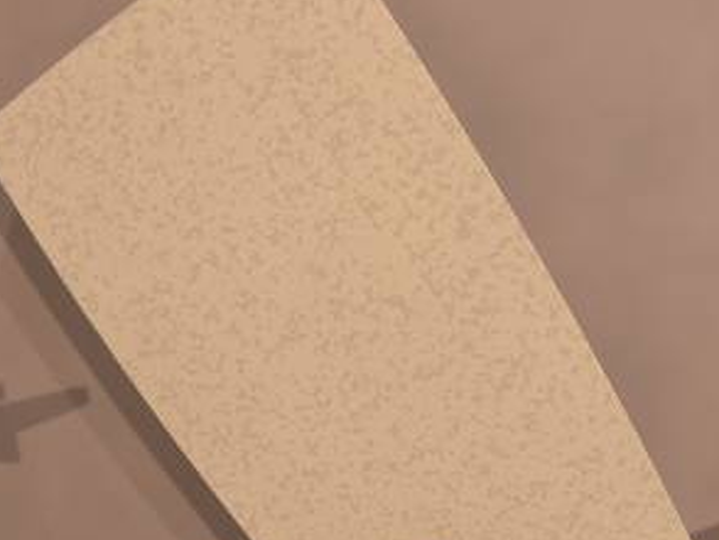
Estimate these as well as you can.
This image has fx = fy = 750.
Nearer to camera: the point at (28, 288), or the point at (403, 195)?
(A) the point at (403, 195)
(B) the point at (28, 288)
A
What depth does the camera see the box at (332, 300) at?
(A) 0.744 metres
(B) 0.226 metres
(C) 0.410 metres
B
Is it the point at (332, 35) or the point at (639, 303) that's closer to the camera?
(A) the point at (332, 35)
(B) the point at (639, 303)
A
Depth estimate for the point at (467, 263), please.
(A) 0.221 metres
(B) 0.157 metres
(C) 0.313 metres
A
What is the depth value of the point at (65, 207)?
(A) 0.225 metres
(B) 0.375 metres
A
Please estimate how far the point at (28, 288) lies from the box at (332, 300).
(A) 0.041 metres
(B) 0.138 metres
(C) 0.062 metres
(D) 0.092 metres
B
